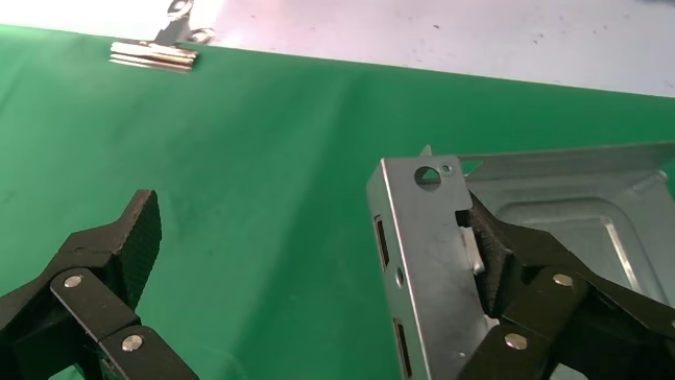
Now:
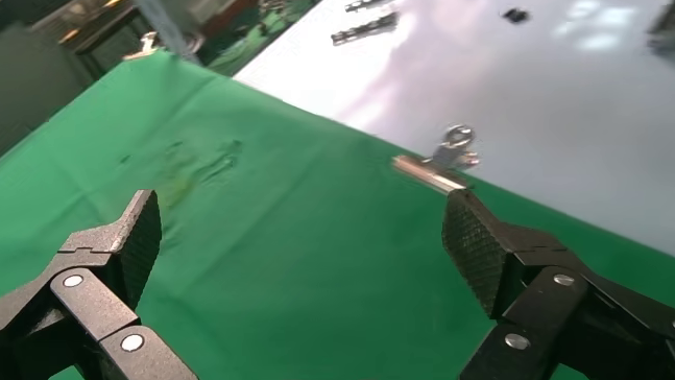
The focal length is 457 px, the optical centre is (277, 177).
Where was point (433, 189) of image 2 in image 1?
[157, 69]
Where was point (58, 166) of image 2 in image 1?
out of view
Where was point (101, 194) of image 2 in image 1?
out of view
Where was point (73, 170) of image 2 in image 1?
out of view
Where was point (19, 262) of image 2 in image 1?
out of view
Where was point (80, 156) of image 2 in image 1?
out of view
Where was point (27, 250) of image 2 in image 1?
out of view
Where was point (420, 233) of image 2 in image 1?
[146, 124]
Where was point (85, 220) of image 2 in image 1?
out of view
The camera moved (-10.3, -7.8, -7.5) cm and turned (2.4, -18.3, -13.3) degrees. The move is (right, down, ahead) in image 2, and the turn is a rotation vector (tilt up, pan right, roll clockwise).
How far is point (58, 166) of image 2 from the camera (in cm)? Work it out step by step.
Same point in image 1: out of view, so can't triangulate
Estimated depth ≈ 73.6 cm
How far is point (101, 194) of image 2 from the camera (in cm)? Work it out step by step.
Same point in image 1: out of view, so can't triangulate
Estimated depth ≈ 63.0 cm
